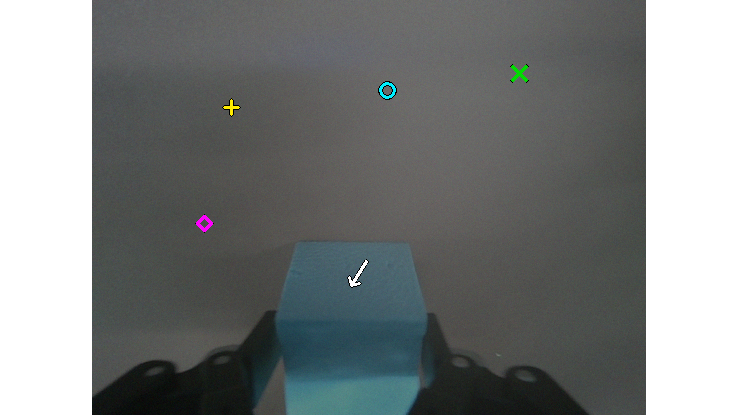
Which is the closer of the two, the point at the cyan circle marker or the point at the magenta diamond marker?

The point at the cyan circle marker is nearer the lens.

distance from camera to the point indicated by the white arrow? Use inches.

The camera is 5.6 inches from the point indicated by the white arrow.

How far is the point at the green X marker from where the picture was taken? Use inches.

The depth is 5.3 inches.

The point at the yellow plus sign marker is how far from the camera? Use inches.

It's 5.4 inches away.

